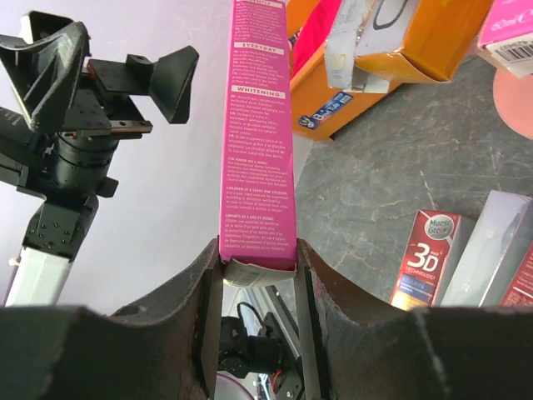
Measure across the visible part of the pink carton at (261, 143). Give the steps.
True size ≈ 3.1 cm
Edge pixels: (223, 143), (291, 143)
Size in pixels = 291 - 223 = 68 px
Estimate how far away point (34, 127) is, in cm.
24.2
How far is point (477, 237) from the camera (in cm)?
29.2
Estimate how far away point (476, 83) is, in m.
0.394
